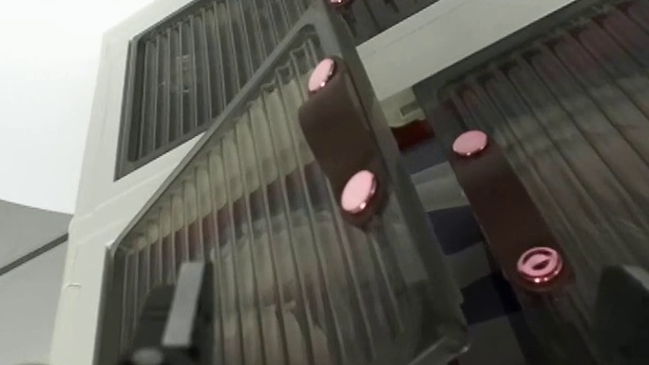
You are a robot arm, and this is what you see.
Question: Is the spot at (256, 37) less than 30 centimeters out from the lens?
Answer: Nope

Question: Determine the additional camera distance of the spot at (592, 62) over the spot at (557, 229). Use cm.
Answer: 5.3

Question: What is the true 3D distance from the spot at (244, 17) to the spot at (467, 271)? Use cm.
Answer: 25.9

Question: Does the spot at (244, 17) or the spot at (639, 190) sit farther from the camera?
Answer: spot at (244, 17)

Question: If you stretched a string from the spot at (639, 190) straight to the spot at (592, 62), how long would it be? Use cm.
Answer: 8.0

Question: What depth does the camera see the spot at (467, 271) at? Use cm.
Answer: 45.5

